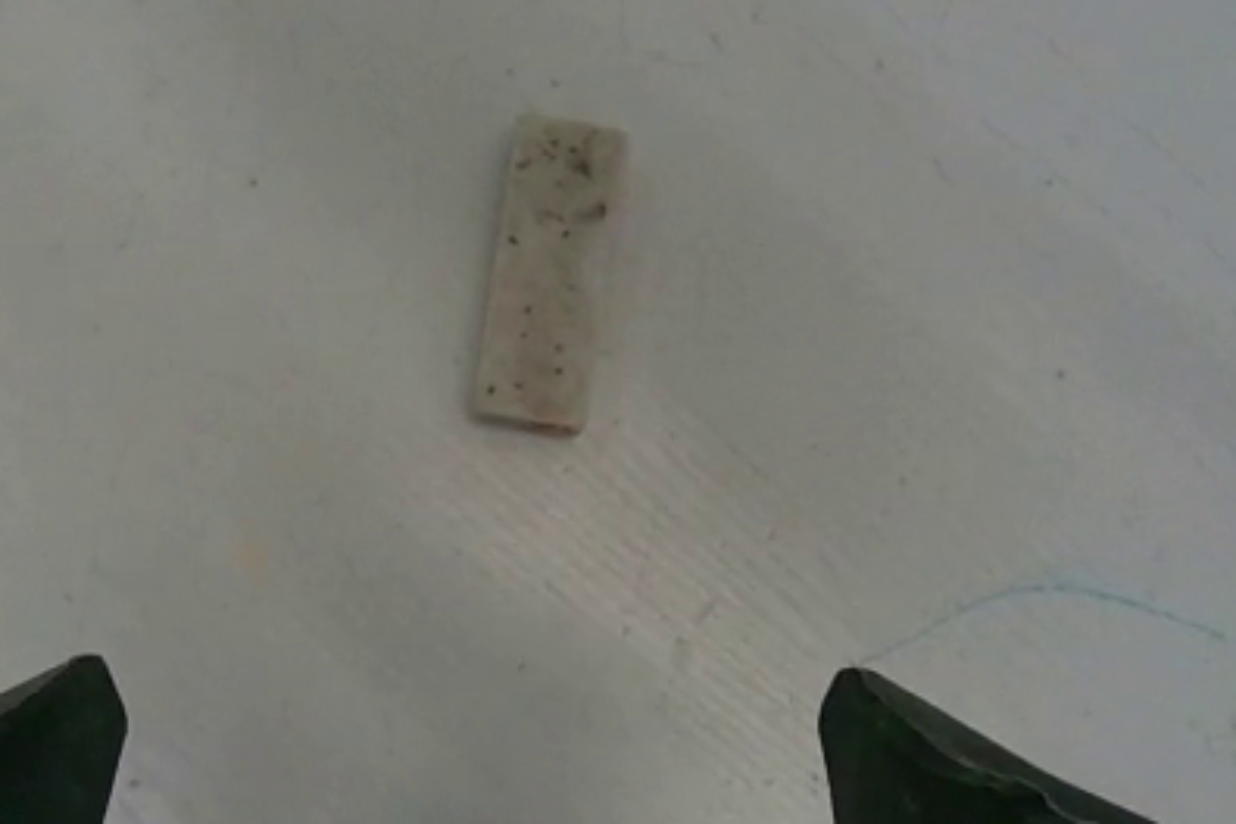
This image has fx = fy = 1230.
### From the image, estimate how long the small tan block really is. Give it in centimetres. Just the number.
5.5

